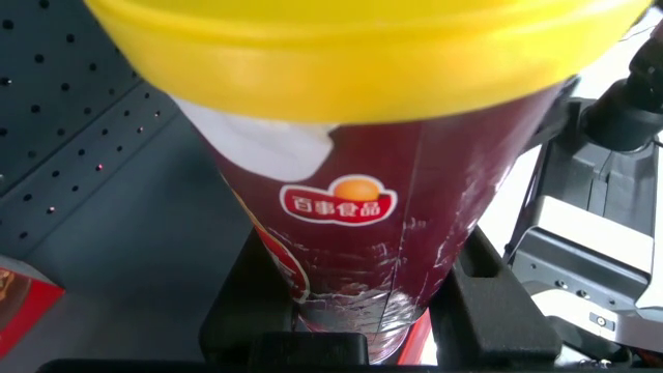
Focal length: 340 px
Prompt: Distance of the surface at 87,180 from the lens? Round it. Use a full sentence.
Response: The camera sees the surface at 87,180 at a depth of 27 centimeters.

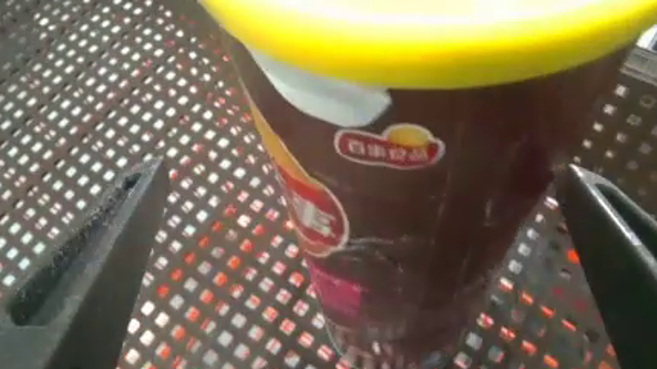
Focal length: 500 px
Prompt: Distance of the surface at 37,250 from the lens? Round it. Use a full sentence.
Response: The camera sees the surface at 37,250 at a depth of 27 centimeters.

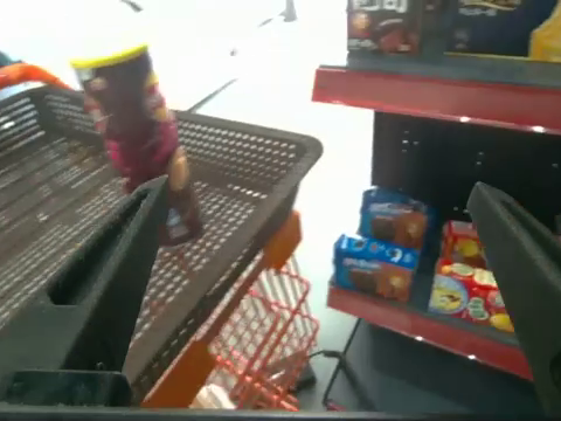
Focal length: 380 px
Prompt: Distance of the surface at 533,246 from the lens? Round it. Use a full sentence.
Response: The camera sees the surface at 533,246 at a depth of 9 centimeters.

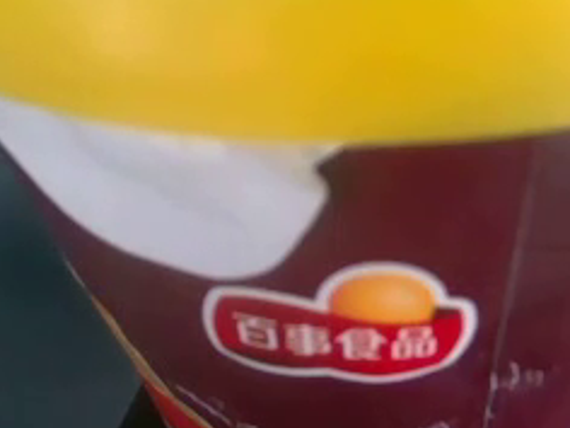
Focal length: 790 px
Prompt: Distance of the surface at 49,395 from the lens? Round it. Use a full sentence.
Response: The camera sees the surface at 49,395 at a depth of 28 centimeters.

